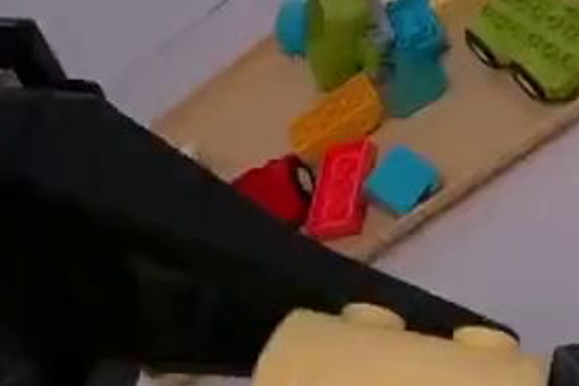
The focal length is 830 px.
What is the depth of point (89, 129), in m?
0.125
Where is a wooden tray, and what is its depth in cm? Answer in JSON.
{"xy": [483, 124], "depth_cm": 47.7}
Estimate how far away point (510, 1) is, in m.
0.498
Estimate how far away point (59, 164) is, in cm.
12.0
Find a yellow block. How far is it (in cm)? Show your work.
Pixel: (349, 114)
Edge pixels: (295, 148), (377, 94)
Span in pixels = sqrt((377 - 295)**2 + (148 - 94)**2) = 98 px
True span ~ 6.3 cm
Depth = focal length * true span / span in pixels = 830 * 6.3 / 98 = 53.4 cm
